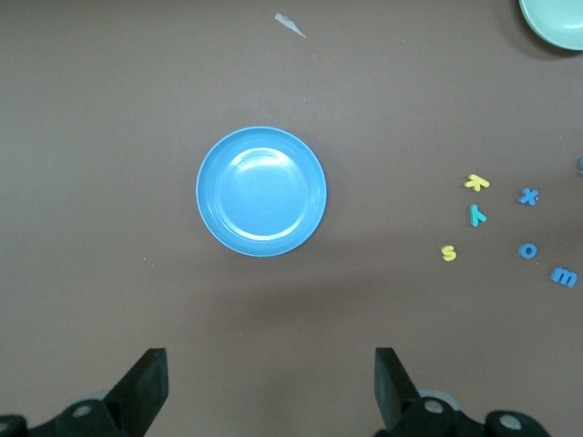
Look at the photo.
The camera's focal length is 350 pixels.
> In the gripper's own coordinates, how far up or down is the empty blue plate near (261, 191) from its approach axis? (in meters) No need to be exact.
Move 0.08 meters up.
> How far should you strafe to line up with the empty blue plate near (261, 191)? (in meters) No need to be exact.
About 0.04 meters left, I think.
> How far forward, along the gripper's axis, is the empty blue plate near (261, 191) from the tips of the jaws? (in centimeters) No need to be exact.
39 centimeters forward.
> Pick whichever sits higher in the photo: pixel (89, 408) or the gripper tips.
The gripper tips are higher in the photo.
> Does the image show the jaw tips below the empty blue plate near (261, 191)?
Yes.
